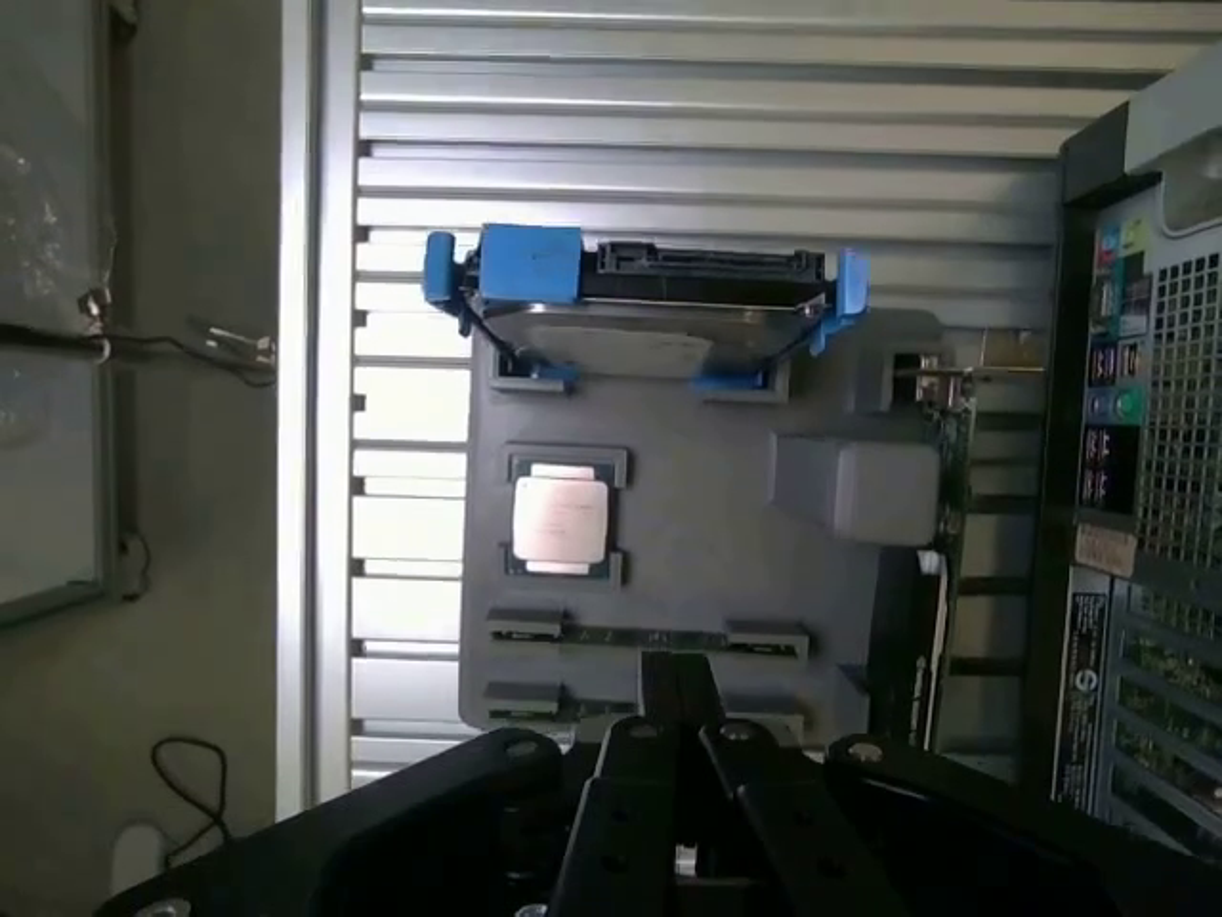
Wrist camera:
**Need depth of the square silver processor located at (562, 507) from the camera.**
around 13.3 inches

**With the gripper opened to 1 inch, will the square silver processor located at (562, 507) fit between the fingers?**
no

